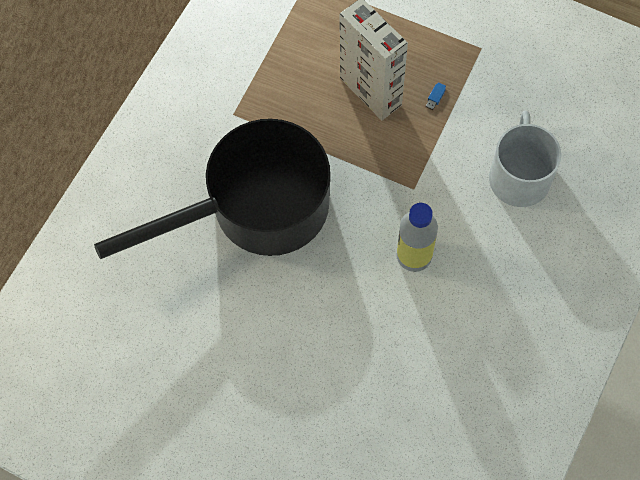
Estimate the distance between the camera and the bottle at (417, 238). Round it. -> 1.5 meters.
The box at (372, 58) — depth? Round it. -> 1.6 meters.
Depth check: which is nearer the camera, point (173, 220) or point (210, 20)? -> Point (173, 220).
Would you say the mug at (525, 162) lies more than 2 meters from where the camera is? (Y/N) -> N.
How far off is the pot at (254, 191) from whoever took this picture? Round it. -> 1.7 meters.
